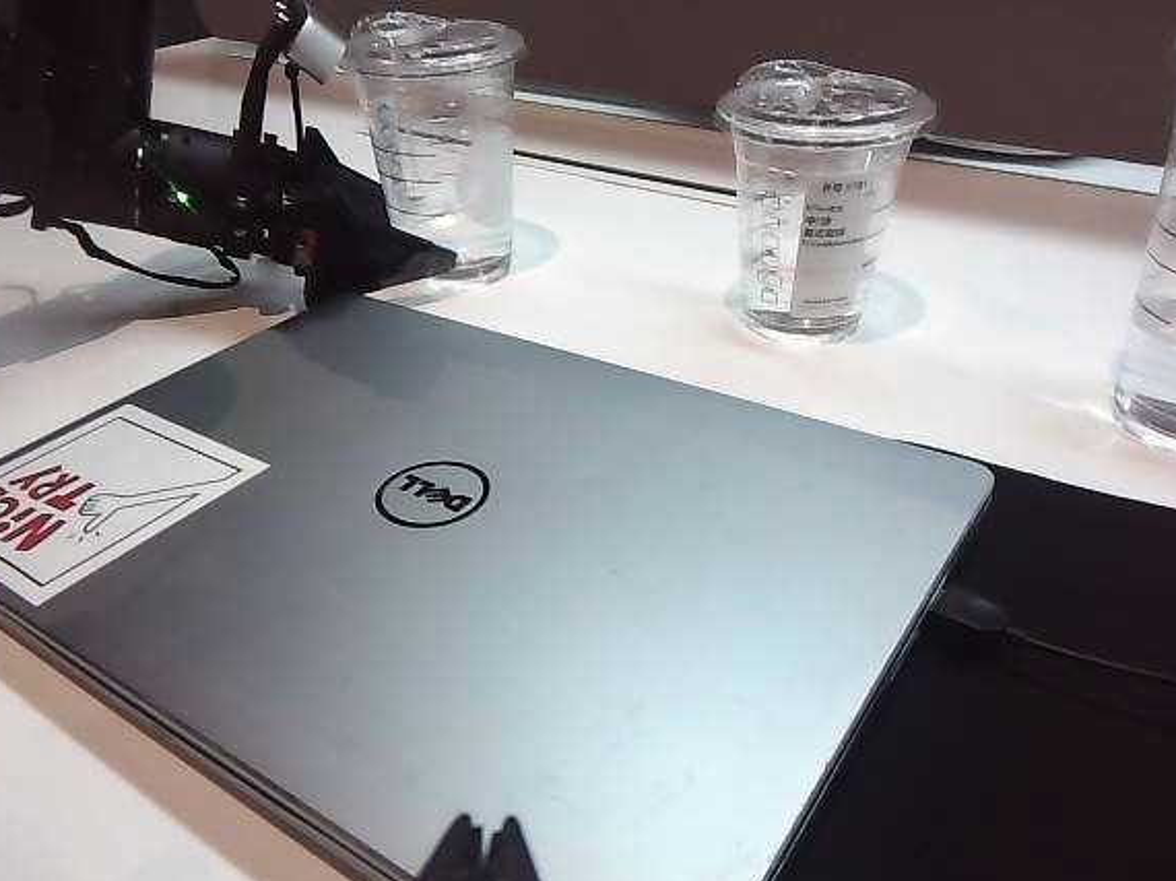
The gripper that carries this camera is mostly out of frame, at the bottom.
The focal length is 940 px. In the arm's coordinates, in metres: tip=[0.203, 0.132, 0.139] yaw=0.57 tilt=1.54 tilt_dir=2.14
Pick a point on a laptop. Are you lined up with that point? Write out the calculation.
Laptop: pixel (413, 568)
Going straight down, the gripper lands: below the picture
Gap right in the picture ≈ -0.046 m
Gap up in the picture ≈ 0.176 m
Picture right, in the arm's axes = (cos(yaw), sin(yaw)) = (cos(0.57), sin(0.57)) = (0.842, 0.540)
Picture up, in the arm's axes = (-sin(yaw), cos(yaw)) = (-0.540, 0.842)
Move = gap right × picture right + gap up × picture up = -0.046 × (0.842, 0.540) + 0.176 × (-0.540, 0.842) = (-0.134, 0.123) m
New position = tip + move = (0.203, 0.132) + (-0.134, 0.123) = (0.069, 0.255) m
Length of the move = √((-0.134)² + 0.123²) = 0.182 m
Lined up (within 0.02 m)? 0.182 ≥ 0.02, so no
